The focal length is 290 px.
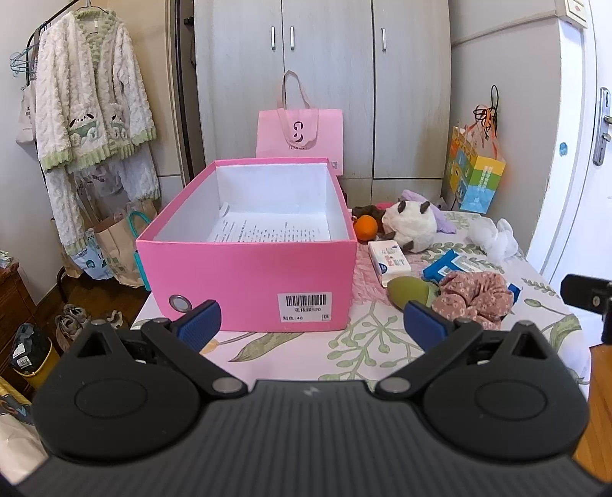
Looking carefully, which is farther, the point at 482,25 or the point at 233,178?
the point at 482,25

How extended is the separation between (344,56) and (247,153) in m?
0.558

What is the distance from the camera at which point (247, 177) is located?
1.620 feet

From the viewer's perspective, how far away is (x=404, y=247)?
1.332 ft

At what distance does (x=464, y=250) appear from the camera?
41.8 cm

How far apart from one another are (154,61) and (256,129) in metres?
0.621

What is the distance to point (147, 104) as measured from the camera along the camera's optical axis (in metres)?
0.987

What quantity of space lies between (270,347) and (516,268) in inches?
15.39

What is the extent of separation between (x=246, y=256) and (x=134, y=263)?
1093mm

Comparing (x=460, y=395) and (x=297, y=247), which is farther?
(x=297, y=247)

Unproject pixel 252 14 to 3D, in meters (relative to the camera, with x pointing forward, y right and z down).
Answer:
(0.839, -0.217, -0.852)

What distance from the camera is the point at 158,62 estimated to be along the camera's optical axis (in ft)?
3.213

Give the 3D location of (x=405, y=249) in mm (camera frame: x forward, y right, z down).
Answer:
(409, 143, 21)

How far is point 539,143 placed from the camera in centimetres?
54.0

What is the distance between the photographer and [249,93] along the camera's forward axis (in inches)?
39.39

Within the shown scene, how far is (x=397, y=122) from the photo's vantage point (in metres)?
1.077

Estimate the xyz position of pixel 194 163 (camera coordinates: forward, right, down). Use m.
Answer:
(1.176, -0.511, -0.326)

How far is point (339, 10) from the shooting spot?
2.772 feet

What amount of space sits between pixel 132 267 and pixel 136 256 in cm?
15.7

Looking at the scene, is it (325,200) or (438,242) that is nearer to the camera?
(438,242)

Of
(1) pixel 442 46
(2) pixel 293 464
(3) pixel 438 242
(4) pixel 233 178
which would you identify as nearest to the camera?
(2) pixel 293 464

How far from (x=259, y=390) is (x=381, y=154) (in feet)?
3.911

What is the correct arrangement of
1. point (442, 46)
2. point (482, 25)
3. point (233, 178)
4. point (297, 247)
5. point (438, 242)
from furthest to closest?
point (442, 46) → point (482, 25) → point (233, 178) → point (438, 242) → point (297, 247)
